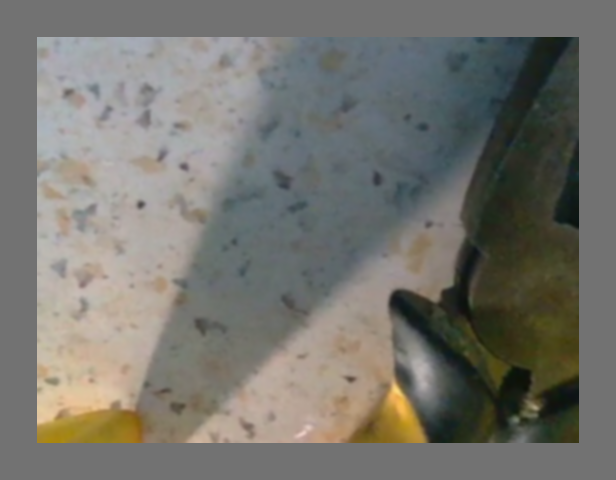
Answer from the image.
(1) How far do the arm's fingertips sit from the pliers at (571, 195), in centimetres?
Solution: 4.8 cm.
